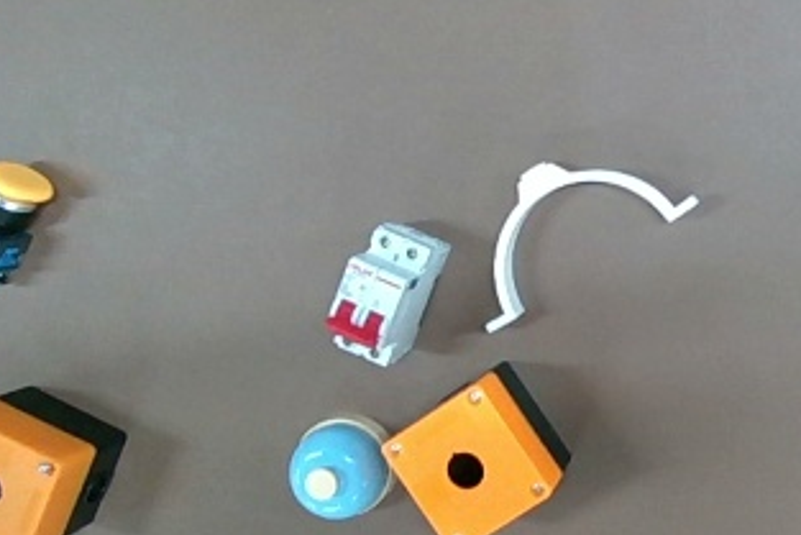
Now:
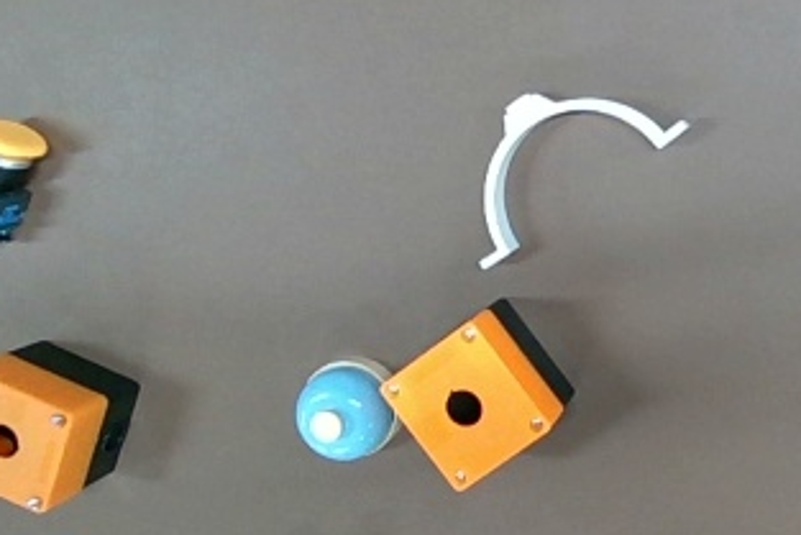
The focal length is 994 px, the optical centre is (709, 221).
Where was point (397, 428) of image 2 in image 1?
[393, 488]
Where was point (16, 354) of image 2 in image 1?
[3, 399]
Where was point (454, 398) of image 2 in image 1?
[455, 459]
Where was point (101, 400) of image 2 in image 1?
[88, 449]
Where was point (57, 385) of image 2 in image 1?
[45, 432]
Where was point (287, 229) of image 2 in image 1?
[293, 283]
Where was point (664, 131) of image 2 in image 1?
[674, 206]
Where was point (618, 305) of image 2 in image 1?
[619, 373]
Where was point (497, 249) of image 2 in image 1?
[504, 313]
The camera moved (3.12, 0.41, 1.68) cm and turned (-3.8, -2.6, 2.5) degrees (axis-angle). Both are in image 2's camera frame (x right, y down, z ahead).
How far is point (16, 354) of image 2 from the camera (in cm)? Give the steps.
In image 1: (3, 399)
Lens distortion: too large to triangulate
Depth ≈ 63.8 cm
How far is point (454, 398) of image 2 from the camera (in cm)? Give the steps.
In image 1: (455, 459)
Lens distortion: small
Corrected for the turn = (455, 459) rotated by (3.8, 2.6, -2.5) degrees = (515, 398)
Disparity in x = 515 - 454 = 61 px
Pixels from centre = 515 - 709 = -194 px
Depth = (focal length * move right - pixels from centre * move ahead) / disparity = (994 * 3.12 - (-194) * 1.68) / 61 = (3101.28 - (-325.92)) / 61 = 3427.2 / 61 = 56.2 cm
